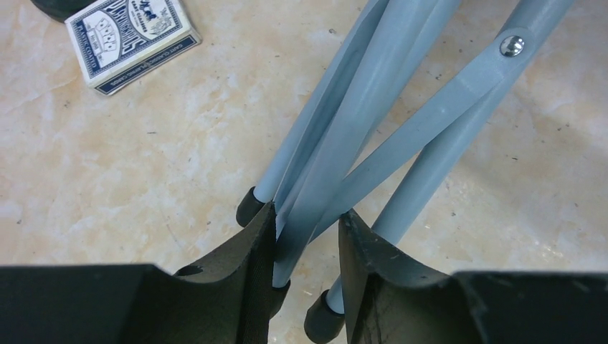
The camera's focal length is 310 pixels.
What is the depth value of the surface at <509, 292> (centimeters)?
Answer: 3.2 centimeters
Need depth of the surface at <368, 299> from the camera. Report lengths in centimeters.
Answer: 8.1 centimeters
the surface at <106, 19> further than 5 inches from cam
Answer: yes
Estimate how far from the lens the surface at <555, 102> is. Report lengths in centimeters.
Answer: 19.8 centimeters
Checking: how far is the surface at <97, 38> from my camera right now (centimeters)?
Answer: 23.4 centimeters
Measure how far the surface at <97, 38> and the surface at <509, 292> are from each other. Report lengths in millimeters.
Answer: 296 millimeters
